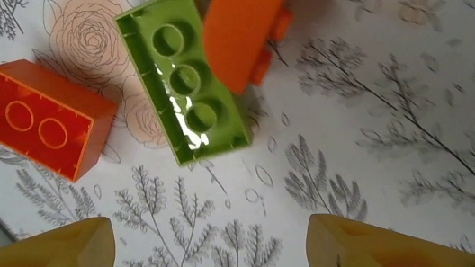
Operator: Of the long lime green brick at (201, 117) and the orange lego brick at (40, 114), how many sit further left in the photo than the orange lego brick at (40, 114): one or none?
(A) one
(B) none
Robot: B
Operator: Cutting the print down the middle and keeping only the right piece, would you still have most of the orange lego brick at (40, 114)?
(A) yes
(B) no
Robot: B
